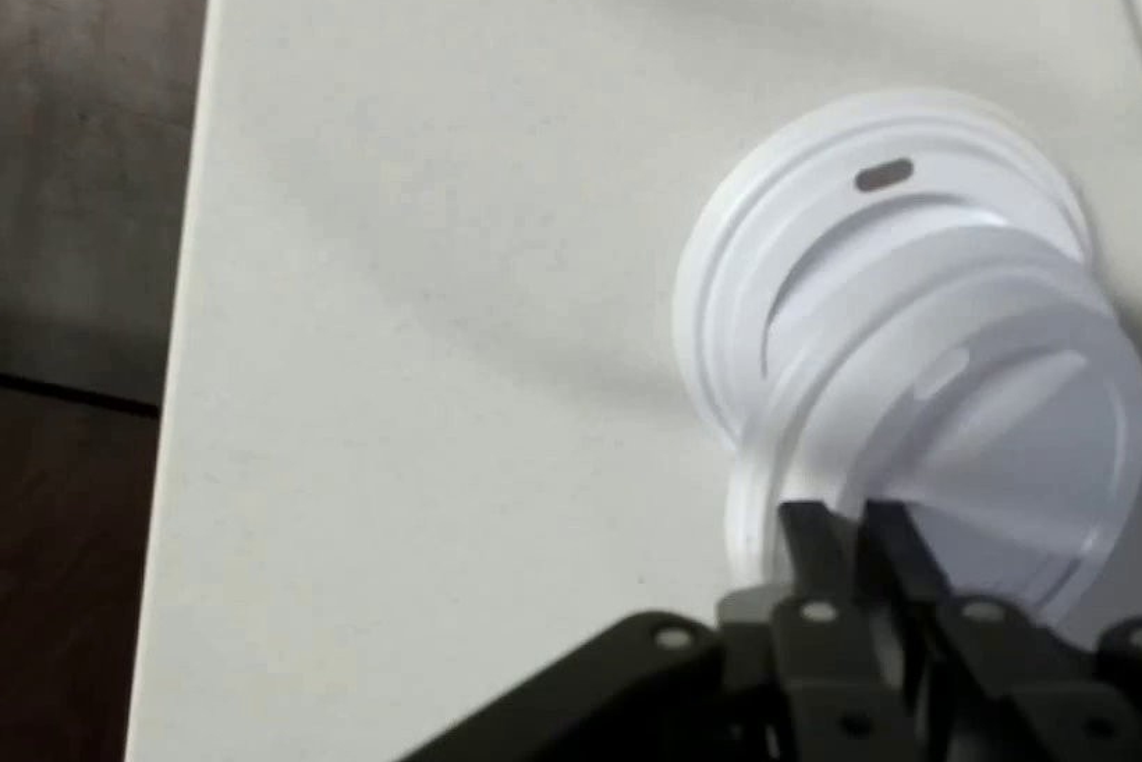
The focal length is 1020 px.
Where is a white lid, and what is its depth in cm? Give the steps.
Location: (1014, 447)
Edges: (714, 424), (1117, 316)
Span in pixels = √((1117 - 714)² + (424 - 316)²) = 417 px
True span ≈ 7.7 cm
Depth = focal length · true span / span in pixels = 1020 · 7.7 / 417 = 18.8 cm
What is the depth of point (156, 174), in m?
1.003
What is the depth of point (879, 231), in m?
0.185
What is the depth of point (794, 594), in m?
0.135
